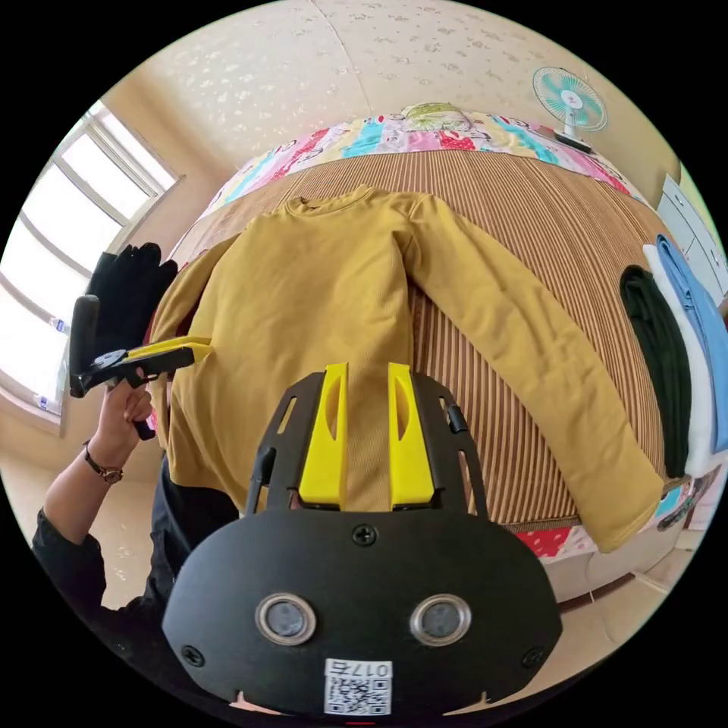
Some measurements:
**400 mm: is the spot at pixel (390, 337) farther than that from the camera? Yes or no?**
No.

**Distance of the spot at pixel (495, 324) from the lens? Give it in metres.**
It's 0.205 m away.

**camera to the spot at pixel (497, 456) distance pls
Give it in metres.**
I'd estimate 0.172 m.

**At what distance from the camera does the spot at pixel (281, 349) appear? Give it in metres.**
Approximately 0.252 m.

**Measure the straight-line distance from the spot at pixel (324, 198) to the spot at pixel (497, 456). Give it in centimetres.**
They're about 59.7 cm apart.

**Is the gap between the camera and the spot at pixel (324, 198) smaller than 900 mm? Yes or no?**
Yes.

